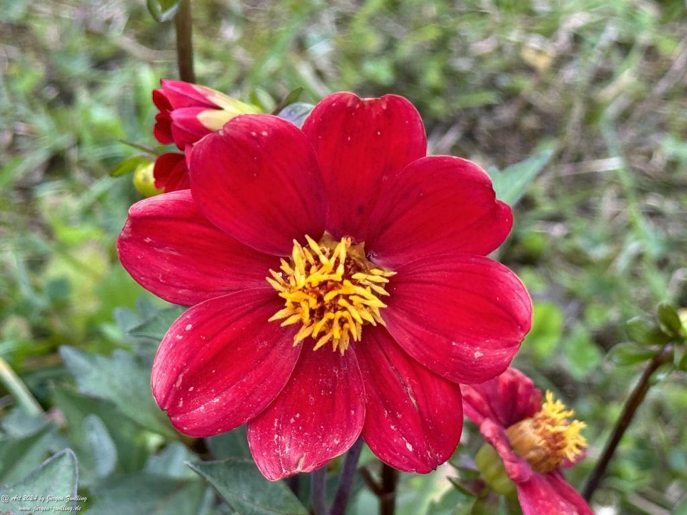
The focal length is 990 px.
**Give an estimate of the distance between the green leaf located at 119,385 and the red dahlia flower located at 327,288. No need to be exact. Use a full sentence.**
The actual distance between the green leaf located at 119,385 and the red dahlia flower located at 327,288 is close to 8cm.

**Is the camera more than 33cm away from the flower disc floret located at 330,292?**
no

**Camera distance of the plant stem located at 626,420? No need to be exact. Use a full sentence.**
Measured from the camera, the plant stem located at 626,420 is 22cm away.

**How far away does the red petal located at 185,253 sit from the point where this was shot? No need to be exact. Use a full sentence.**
Looking through the camera, the red petal located at 185,253 is about 18cm away.

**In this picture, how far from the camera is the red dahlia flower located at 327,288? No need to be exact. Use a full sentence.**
Looking through the camera, the red dahlia flower located at 327,288 is about 19cm away.

